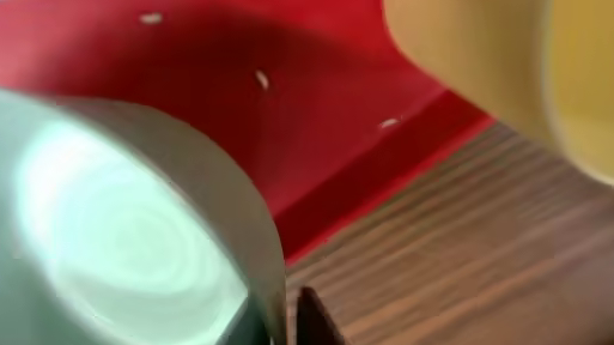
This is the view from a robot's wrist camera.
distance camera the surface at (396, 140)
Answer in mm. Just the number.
159
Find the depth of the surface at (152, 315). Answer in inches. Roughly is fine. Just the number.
6
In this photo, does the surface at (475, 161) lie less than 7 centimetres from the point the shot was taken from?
nope
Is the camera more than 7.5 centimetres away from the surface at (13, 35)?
yep
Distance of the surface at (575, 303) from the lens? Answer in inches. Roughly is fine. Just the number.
9
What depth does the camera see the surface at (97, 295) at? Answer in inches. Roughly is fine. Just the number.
6
